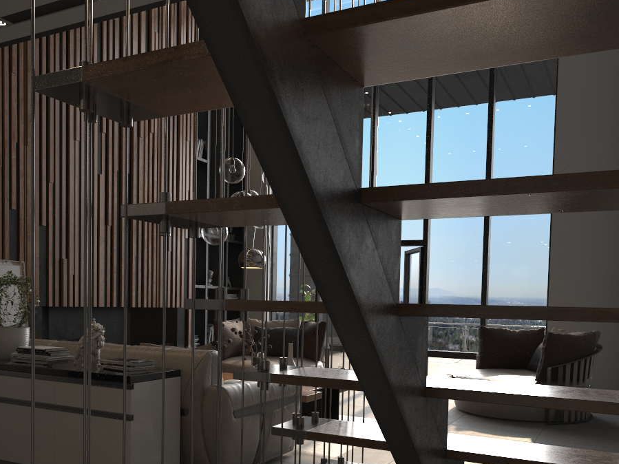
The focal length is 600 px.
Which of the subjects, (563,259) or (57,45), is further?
(563,259)

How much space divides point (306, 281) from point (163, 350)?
820 centimetres

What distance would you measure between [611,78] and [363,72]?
7.62 meters

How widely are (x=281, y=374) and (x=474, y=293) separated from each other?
277 inches

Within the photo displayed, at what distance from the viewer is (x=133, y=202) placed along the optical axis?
7544mm

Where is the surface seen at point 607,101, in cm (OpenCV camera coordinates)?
(365, -157, 768)

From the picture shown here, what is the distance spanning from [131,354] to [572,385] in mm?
4240

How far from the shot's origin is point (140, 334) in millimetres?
8018

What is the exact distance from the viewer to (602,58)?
25.5ft

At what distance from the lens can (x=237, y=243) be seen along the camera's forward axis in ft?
32.1

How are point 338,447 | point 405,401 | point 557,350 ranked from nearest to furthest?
point 405,401, point 338,447, point 557,350

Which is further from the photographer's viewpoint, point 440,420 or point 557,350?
point 557,350

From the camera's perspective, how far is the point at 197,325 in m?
8.98

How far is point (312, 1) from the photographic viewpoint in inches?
400

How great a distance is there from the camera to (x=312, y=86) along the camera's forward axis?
1028 mm

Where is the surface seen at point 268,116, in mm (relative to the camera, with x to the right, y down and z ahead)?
(-62, -170, 952)

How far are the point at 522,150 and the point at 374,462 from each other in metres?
5.64

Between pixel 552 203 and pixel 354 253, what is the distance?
38cm

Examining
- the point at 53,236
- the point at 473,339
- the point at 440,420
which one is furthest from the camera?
the point at 473,339

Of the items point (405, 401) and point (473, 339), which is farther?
point (473, 339)

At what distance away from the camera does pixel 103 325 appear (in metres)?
7.59

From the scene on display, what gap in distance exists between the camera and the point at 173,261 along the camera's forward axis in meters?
8.13

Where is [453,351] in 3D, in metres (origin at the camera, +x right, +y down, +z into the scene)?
(2.06, 1.69, 8.42)
